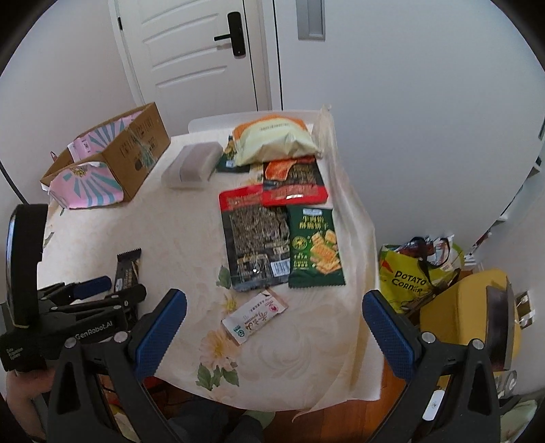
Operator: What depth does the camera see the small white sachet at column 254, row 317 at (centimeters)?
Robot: 16.5 centimeters
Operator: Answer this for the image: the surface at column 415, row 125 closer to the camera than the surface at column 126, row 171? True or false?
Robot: false
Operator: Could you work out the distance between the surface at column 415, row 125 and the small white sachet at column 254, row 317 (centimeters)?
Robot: 48.6 centimeters
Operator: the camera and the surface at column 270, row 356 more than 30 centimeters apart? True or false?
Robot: false
